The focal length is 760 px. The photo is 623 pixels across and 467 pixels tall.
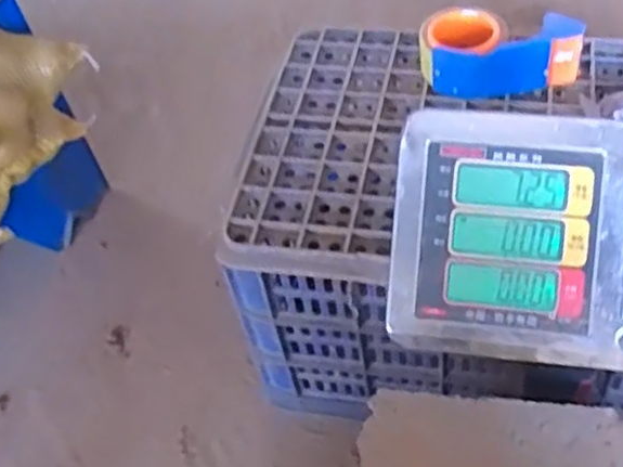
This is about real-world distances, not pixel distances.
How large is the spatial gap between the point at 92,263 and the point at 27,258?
8.5cm

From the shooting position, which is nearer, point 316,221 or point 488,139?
point 488,139

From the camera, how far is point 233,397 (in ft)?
2.991

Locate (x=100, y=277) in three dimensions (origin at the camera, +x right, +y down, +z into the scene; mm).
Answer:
(-286, 61, 1068)

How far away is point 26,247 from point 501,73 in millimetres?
695

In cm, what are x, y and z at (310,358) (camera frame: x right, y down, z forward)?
(0.0, 13.3, 81.2)

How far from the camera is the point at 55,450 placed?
0.917 m

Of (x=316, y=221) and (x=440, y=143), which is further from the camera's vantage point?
(x=316, y=221)

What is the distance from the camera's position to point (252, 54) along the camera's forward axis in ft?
4.219

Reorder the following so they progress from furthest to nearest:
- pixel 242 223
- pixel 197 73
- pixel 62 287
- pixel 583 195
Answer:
pixel 197 73
pixel 62 287
pixel 242 223
pixel 583 195

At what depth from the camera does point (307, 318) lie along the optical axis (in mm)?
751

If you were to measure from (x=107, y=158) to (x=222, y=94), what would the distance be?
8.46 inches

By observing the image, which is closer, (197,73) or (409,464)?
(409,464)

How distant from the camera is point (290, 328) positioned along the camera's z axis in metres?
0.779

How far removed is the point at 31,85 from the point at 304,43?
29.9 centimetres

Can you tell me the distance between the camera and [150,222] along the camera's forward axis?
3.629ft

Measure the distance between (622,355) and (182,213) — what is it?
29.16 inches

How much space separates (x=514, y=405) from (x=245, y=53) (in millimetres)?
877

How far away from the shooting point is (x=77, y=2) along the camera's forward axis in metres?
1.465

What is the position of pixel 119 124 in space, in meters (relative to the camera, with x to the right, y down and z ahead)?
(-0.314, -0.181, 1.290)

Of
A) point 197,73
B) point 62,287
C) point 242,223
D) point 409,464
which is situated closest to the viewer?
point 409,464

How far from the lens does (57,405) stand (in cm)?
96.0

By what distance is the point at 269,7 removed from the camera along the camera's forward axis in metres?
1.340
